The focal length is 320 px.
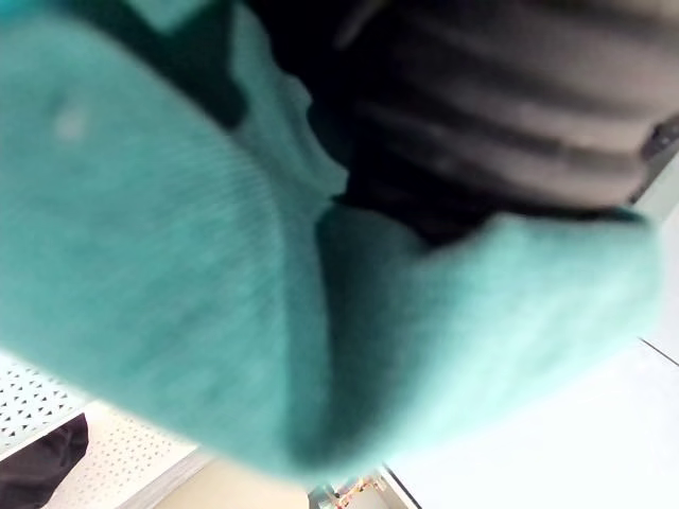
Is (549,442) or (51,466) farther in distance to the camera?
(549,442)

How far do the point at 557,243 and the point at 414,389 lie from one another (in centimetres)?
3.5

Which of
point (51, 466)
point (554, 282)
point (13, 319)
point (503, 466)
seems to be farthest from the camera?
point (503, 466)

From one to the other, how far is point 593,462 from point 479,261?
76.1cm

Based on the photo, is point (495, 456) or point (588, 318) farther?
point (495, 456)

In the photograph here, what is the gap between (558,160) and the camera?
0.061m

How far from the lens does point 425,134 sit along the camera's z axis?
0.201 feet

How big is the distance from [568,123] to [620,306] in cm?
3.7

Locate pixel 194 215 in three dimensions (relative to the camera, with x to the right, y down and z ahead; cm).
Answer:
(-2.1, -0.7, 4.5)

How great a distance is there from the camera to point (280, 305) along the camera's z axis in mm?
49

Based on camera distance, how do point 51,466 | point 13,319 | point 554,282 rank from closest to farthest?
1. point 13,319
2. point 554,282
3. point 51,466

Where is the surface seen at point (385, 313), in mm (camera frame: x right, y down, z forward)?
(6, 8, 50)

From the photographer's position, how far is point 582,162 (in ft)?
0.200

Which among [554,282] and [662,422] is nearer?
[554,282]

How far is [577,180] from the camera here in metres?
0.061

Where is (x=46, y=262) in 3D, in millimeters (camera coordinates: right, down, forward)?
(-36, 0, 38)

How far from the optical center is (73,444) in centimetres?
39.0

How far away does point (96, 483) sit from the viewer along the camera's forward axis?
0.419m

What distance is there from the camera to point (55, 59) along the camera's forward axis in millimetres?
39

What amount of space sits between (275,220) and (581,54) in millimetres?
54

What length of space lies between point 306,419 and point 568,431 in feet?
2.465

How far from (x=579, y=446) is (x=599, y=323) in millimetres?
723

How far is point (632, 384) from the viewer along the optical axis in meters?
0.648
